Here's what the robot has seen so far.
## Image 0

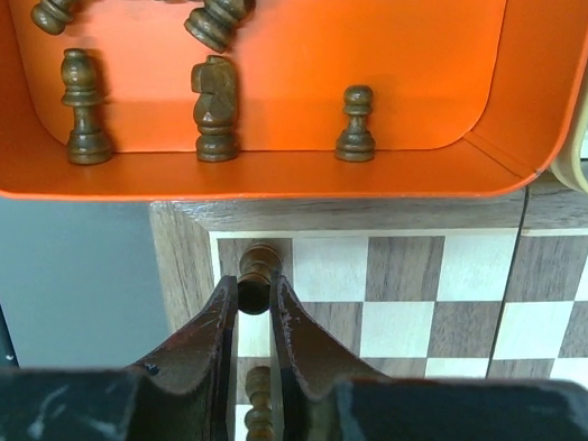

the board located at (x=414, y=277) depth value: 0.182 meters
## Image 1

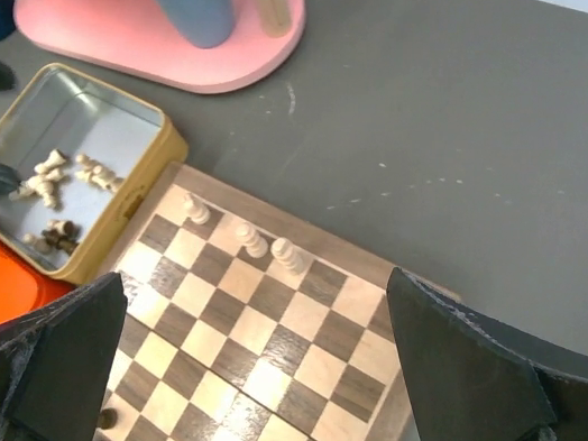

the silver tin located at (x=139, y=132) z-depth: 0.467 meters
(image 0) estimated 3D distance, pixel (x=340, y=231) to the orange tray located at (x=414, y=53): 0.073 meters
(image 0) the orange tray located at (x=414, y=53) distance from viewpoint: 0.168 meters
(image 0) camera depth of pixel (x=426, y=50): 0.167 meters
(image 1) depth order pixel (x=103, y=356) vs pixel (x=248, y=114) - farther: pixel (x=248, y=114)
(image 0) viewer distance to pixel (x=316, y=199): 0.168 meters
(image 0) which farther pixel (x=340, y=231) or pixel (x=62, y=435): pixel (x=340, y=231)
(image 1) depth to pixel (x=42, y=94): 0.468 meters
